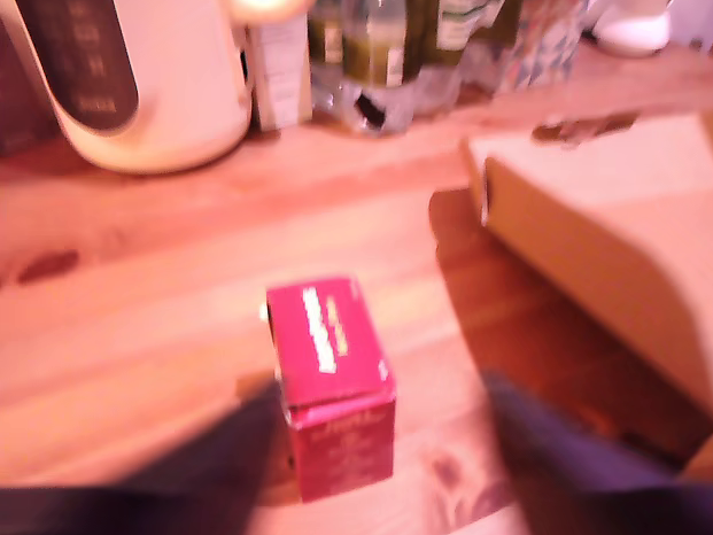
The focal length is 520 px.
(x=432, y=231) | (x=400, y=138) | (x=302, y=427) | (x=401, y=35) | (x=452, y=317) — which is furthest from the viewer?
(x=400, y=138)

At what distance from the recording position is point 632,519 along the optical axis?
0.06 m

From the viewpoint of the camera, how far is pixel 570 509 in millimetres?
76

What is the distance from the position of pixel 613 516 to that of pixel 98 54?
1.259ft

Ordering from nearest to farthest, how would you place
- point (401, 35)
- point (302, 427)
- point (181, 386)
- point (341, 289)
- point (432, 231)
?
point (302, 427) < point (341, 289) < point (181, 386) < point (432, 231) < point (401, 35)

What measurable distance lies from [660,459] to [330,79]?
0.37m

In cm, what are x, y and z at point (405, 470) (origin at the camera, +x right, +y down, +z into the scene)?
(2.2, 9.1, 23.2)

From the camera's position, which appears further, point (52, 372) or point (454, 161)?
point (454, 161)

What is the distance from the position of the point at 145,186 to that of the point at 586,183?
33.0 centimetres

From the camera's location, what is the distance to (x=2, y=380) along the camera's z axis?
271mm

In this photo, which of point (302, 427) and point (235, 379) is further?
point (235, 379)

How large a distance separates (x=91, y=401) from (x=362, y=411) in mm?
156

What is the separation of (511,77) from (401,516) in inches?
17.61

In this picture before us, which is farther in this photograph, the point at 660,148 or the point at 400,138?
the point at 400,138

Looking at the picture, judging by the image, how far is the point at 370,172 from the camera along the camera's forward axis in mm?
422

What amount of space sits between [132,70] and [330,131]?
0.573 ft

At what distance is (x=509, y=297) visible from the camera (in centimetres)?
31.3

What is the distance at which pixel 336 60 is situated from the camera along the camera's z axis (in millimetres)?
440

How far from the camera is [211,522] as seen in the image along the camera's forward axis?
0.259ft

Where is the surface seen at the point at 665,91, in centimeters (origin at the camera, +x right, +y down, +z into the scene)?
(31.8, -18.2, 53.4)

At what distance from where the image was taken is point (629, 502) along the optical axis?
2.41 inches

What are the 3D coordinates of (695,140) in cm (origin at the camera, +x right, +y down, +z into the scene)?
(25.1, -9.4, 38.5)

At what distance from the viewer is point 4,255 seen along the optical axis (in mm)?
347
